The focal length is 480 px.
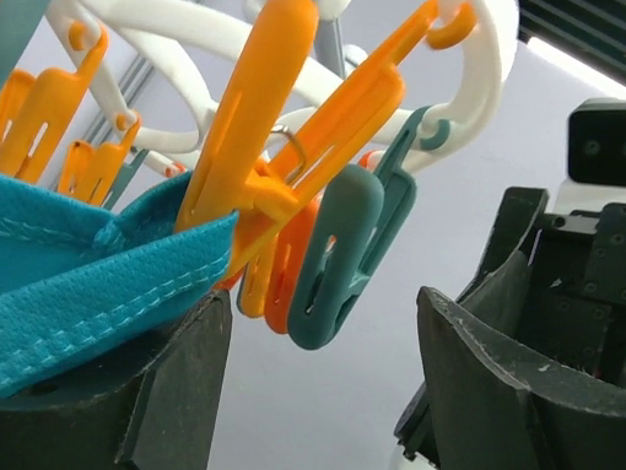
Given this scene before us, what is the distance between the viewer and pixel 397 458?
524 millimetres

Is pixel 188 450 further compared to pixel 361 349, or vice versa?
pixel 361 349

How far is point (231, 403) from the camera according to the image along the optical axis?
83.6 cm

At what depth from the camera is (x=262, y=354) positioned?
83.5 centimetres

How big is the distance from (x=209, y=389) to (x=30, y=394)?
5.5cm

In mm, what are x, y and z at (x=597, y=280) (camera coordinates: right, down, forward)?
(133, 21, 220)

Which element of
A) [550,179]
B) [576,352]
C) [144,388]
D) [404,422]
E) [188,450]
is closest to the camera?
[144,388]

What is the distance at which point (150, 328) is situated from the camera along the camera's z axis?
10.0 cm

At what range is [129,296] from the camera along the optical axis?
0.090 metres

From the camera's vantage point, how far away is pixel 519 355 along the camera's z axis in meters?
0.092

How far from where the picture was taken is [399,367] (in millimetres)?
788

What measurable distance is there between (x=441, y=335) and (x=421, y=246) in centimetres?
67.5

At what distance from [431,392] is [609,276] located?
14.2cm

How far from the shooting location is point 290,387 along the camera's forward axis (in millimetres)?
821

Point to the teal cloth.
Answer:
(43, 285)

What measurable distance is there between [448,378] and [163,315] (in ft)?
0.212

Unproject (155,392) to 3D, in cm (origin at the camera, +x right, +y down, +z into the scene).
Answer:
(-2.8, 2.8, 8.4)

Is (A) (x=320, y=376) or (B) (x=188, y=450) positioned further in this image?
(A) (x=320, y=376)
